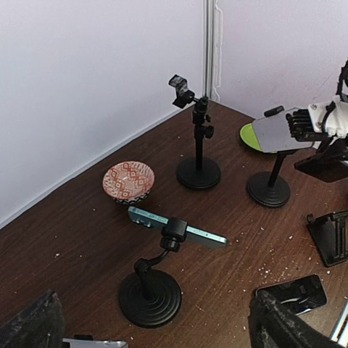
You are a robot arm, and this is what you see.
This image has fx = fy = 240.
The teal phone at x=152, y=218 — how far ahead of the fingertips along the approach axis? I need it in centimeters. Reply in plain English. Counting only the direction the gripper points, the teal phone at x=152, y=218 is ahead of the jaw tips by 21.1 cm.
